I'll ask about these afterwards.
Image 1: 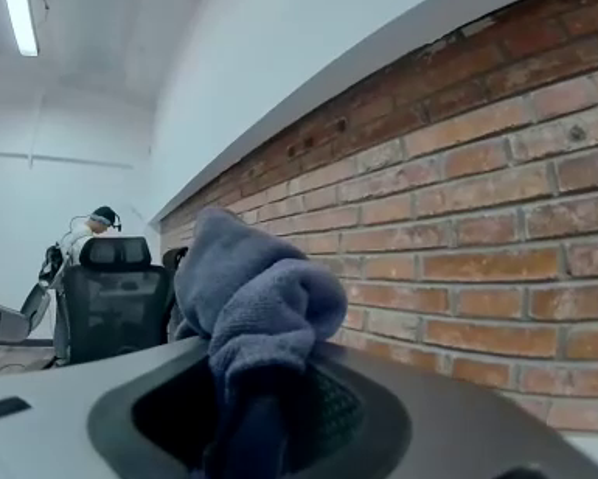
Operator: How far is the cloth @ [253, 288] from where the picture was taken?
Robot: About 8.9 cm.
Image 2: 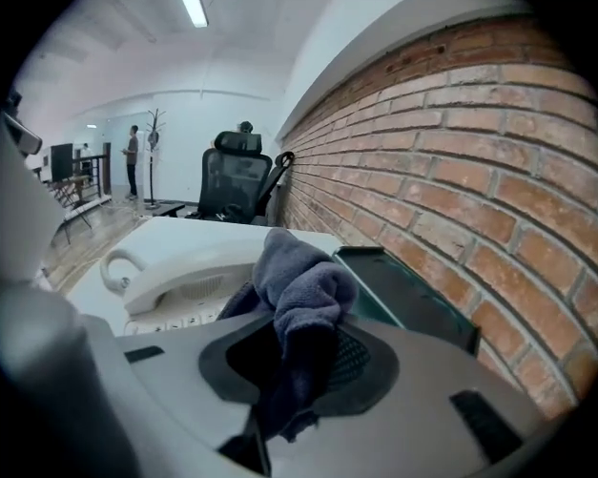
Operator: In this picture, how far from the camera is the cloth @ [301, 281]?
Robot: About 8.7 cm.
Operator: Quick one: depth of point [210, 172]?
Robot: About 89.6 cm.
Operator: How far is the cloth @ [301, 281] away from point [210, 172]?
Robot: About 114.4 cm.
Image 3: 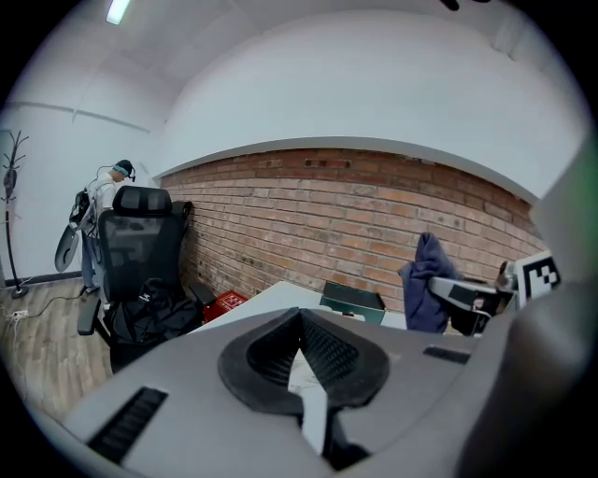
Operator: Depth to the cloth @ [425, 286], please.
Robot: About 16.1 cm.
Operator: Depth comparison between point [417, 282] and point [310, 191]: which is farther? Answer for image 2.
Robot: Point [310, 191].
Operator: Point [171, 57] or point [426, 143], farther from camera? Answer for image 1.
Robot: Point [171, 57].
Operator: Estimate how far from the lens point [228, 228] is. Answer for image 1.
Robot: About 11.0 cm.
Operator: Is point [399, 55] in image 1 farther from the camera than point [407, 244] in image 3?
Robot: No.
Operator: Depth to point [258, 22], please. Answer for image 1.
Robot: About 60.0 cm.
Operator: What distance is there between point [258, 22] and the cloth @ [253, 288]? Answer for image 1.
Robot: About 91.2 cm.
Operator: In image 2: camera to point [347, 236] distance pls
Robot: About 45.7 cm.
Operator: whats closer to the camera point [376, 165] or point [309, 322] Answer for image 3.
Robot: Point [309, 322].
